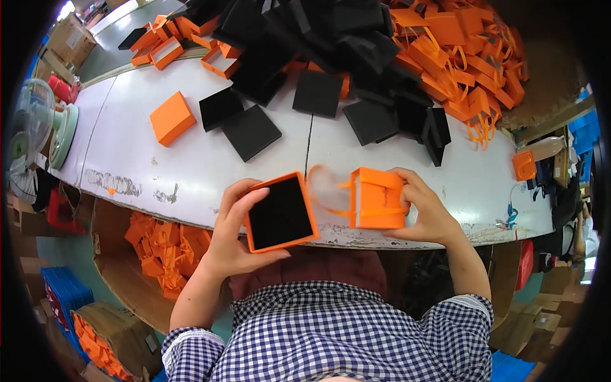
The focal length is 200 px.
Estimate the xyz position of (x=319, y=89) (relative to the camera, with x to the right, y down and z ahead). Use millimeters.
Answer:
(24, -181, 339)

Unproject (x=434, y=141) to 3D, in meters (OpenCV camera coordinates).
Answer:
(0.264, -0.091, 0.334)

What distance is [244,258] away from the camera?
23.9 cm

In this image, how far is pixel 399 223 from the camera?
0.289m

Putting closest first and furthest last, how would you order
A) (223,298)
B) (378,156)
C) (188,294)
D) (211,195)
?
(188,294), (211,195), (378,156), (223,298)

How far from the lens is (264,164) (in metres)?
0.345

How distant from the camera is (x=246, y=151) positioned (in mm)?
331

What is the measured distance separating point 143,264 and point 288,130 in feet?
3.030

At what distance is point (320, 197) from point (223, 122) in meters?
0.226

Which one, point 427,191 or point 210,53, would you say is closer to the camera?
point 427,191

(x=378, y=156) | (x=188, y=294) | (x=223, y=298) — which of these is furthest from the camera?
(x=223, y=298)

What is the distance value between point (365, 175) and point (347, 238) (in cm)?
11.8

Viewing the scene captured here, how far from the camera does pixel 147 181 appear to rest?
1.024 ft

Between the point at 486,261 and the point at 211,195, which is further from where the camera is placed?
the point at 486,261

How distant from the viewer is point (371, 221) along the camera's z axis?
0.932ft

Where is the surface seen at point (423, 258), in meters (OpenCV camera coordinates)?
(0.402, 0.249, 0.552)

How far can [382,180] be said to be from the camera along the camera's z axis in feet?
0.974

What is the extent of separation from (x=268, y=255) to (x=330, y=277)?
0.600ft

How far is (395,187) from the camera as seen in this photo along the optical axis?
0.297 meters

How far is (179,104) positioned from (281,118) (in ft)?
0.711

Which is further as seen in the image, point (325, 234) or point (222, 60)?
point (222, 60)

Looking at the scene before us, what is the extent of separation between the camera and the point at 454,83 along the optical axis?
33.4cm

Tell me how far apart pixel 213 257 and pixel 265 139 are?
21.3 centimetres
